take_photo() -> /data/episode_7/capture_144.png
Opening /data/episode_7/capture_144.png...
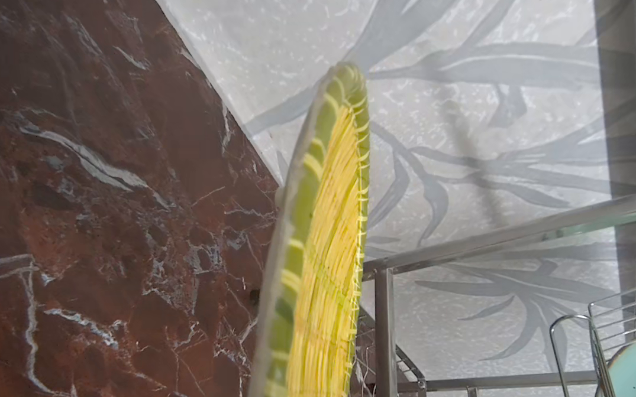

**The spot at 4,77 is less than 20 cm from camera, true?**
No

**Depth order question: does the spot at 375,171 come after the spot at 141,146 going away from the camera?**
Yes

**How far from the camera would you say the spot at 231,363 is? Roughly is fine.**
35 cm

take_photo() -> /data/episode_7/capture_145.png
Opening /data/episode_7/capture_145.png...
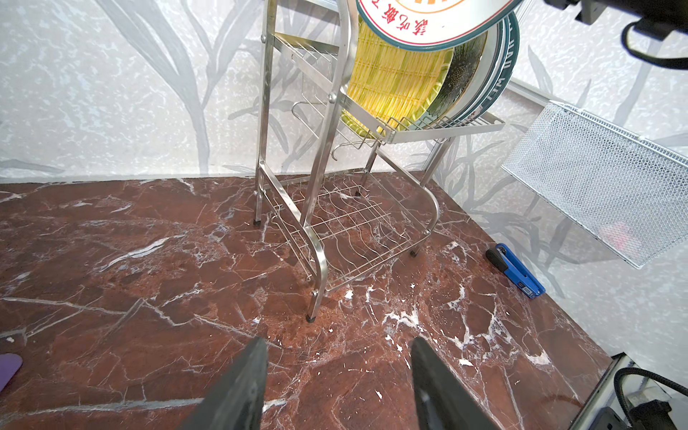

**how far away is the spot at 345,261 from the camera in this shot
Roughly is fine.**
53 cm

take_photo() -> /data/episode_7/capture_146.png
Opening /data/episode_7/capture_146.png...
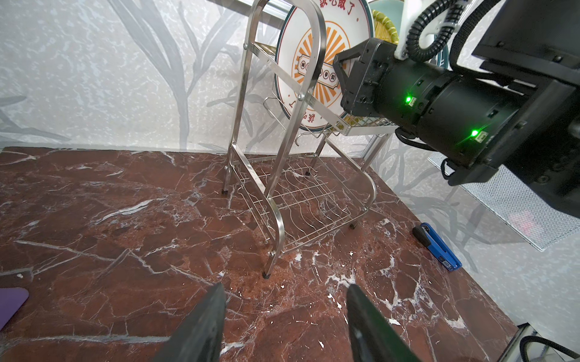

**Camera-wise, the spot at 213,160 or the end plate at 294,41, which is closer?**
The end plate at 294,41

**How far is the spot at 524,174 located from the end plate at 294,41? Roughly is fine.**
33 cm

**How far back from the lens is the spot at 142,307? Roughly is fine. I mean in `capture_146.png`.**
32 cm

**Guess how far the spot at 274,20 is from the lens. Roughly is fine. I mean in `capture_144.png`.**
45 cm

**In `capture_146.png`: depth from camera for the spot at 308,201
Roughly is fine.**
63 cm

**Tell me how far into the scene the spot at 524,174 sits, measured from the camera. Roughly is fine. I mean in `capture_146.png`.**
15 cm

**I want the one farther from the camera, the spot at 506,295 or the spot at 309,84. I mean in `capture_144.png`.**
The spot at 506,295

